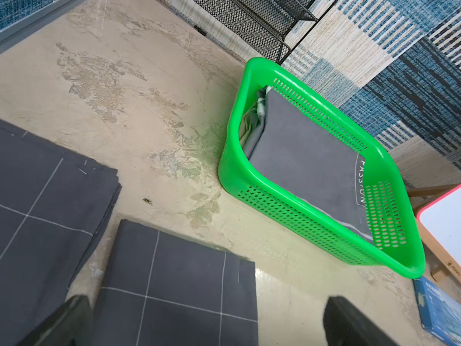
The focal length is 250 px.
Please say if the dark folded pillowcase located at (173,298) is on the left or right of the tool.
Left
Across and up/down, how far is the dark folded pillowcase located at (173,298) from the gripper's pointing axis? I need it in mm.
Left: 41 millimeters; down: 150 millimeters
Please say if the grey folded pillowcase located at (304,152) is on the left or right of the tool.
Right
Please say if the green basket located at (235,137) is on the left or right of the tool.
Right
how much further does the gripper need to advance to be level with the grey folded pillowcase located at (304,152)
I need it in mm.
325 millimeters
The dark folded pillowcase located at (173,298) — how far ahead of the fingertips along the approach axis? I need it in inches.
4.6 inches
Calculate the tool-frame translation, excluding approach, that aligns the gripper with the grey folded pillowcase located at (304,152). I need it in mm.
Right: 158 millimeters; down: 80 millimeters
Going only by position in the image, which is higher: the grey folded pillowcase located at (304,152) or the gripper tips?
The grey folded pillowcase located at (304,152)
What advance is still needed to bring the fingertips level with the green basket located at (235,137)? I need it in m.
0.228 meters
